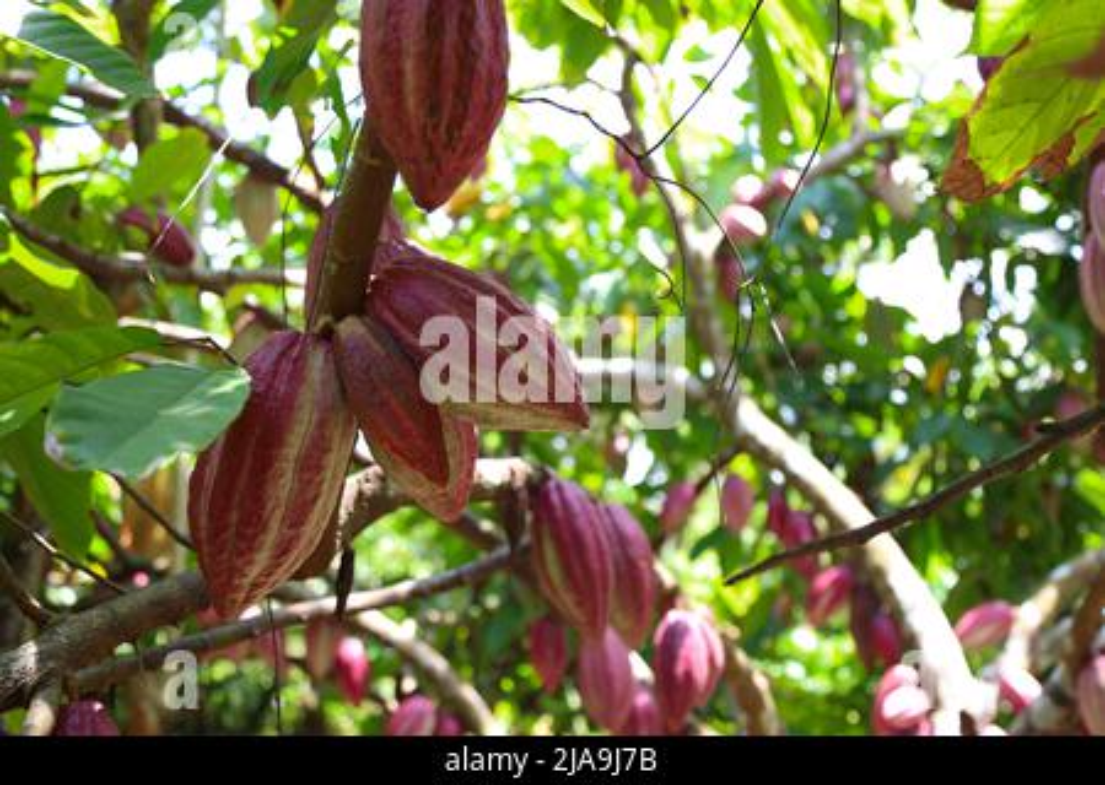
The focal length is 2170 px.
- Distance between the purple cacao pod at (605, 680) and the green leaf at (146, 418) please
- The real-world distance between the purple cacao pod at (605, 680) and the green leaf at (146, 418) is approximately 119 cm.
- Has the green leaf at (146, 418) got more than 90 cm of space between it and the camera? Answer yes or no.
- Yes
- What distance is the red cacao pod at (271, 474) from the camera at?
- The distance between the lens and the red cacao pod at (271, 474) is 137 cm.
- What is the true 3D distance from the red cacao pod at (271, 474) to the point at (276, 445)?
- The real-world distance between the red cacao pod at (271, 474) and the point at (276, 445) is approximately 2 cm.
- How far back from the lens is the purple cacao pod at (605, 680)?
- The camera is separated from the purple cacao pod at (605, 680) by 236 cm.
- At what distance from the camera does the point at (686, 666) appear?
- Measured from the camera, the point at (686, 666) is 228 cm away.
